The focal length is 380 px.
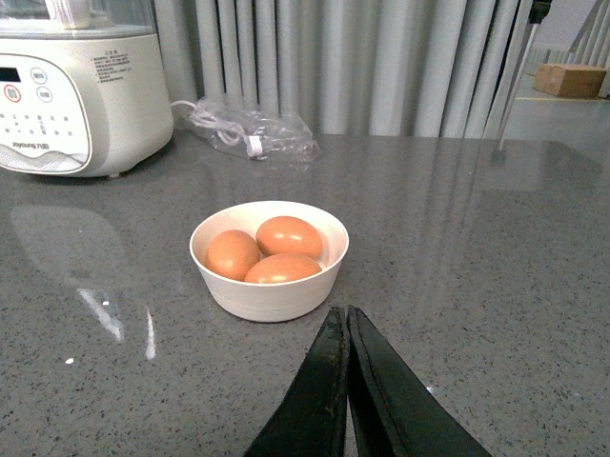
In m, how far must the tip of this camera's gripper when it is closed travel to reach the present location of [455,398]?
0.17

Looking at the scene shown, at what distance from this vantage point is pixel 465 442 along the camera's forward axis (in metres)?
0.06

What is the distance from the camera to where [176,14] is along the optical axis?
1.976 feet

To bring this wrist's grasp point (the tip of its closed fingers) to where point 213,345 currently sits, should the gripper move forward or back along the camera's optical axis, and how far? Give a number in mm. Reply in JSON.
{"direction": "forward", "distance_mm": 156}

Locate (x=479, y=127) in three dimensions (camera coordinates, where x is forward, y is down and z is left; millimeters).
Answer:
(684, -193, -316)

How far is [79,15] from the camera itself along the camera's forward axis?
409mm

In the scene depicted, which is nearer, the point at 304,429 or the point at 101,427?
the point at 304,429

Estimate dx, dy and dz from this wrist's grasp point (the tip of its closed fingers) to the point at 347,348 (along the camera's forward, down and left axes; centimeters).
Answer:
(-1.6, 0.3, -0.1)

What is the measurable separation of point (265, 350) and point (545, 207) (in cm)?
38.7

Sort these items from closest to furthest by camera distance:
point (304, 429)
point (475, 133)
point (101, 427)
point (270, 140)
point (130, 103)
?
1. point (304, 429)
2. point (101, 427)
3. point (130, 103)
4. point (270, 140)
5. point (475, 133)

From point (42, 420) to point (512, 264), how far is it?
370mm

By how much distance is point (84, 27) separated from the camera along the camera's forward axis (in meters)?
0.42

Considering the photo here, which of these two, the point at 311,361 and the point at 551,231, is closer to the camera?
the point at 311,361

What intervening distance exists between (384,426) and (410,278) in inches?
10.62

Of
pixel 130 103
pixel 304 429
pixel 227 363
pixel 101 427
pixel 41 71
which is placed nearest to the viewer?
pixel 304 429

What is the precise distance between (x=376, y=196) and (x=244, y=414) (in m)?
0.32

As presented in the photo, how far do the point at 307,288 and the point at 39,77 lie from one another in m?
0.38

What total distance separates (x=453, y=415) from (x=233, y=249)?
0.18 meters

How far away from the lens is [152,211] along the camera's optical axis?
42.4 centimetres

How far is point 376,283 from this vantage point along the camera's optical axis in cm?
31.8

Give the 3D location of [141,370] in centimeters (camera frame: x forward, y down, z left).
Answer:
(23.8, 8.7, 10.4)

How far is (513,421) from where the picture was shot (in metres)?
0.21

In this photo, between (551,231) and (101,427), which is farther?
(551,231)

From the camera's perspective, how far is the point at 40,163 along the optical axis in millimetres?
448

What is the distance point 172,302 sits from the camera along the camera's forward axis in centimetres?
29.3

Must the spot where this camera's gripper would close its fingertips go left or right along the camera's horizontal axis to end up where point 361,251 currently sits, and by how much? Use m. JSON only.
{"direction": "right", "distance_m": 0.045}

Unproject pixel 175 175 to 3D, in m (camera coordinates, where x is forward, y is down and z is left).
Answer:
(0.516, -0.079, 0.177)
